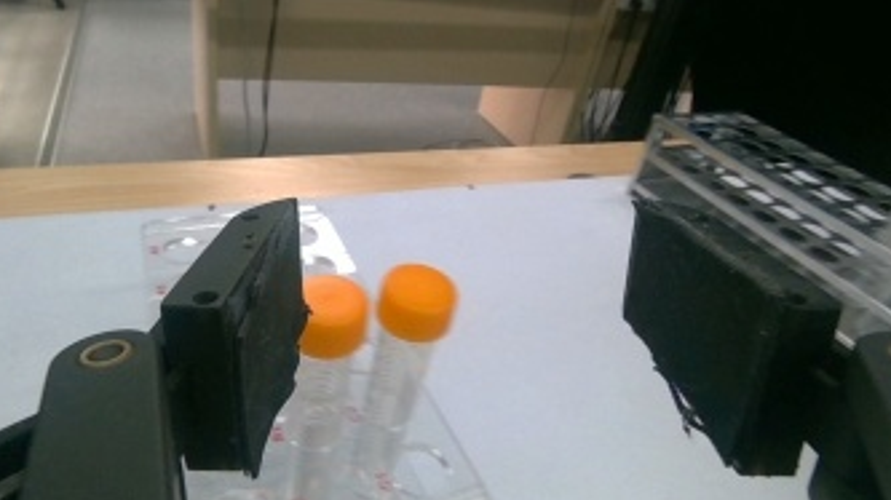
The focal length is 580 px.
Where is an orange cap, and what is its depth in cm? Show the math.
Pixel: (421, 292)
Endpoints: (407, 337), (427, 265)
Apparent size = √((427 - 407)² + (337 - 265)²) = 75 px
Real size ≈ 2.1 cm
Distance from the camera = focal length · real size / apparent size = 580 · 2.1 / 75 = 16.2 cm
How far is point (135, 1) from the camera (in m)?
3.142
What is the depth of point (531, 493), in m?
0.248
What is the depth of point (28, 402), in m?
0.245
